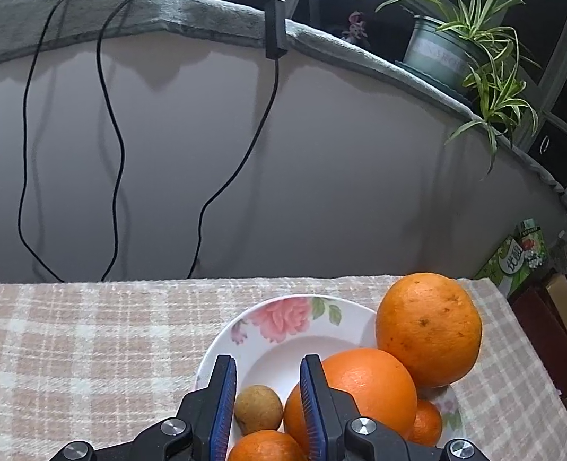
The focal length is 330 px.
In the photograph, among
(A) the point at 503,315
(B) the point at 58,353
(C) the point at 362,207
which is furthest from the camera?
(C) the point at 362,207

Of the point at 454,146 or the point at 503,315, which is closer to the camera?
the point at 503,315

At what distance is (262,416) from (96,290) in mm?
141

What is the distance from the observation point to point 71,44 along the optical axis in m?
0.226

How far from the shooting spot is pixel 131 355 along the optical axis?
0.169m

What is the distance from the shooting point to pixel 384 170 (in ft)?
1.513

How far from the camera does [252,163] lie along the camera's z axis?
0.392 metres

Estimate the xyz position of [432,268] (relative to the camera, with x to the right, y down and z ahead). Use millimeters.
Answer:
(340, 76, 685)

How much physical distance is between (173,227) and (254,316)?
266 mm

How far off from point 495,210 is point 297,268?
1.557 feet

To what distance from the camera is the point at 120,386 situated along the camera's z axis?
0.150 metres

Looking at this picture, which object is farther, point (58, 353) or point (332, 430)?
point (58, 353)

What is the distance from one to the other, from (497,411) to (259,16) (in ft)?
1.463

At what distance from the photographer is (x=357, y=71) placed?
1.129ft

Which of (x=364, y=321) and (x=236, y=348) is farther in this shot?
(x=364, y=321)

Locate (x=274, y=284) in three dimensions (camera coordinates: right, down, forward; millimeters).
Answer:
(-7, 44, 263)

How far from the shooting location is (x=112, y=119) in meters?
0.274

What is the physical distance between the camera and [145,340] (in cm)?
18.1

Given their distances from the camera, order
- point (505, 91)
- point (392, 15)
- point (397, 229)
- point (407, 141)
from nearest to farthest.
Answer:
point (505, 91) < point (407, 141) < point (397, 229) < point (392, 15)

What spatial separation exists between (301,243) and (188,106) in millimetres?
273

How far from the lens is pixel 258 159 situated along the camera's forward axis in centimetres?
39.1

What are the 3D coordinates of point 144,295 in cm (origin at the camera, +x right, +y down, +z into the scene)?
(-9.6, 4.2, 20.7)

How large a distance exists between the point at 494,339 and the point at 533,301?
504 millimetres
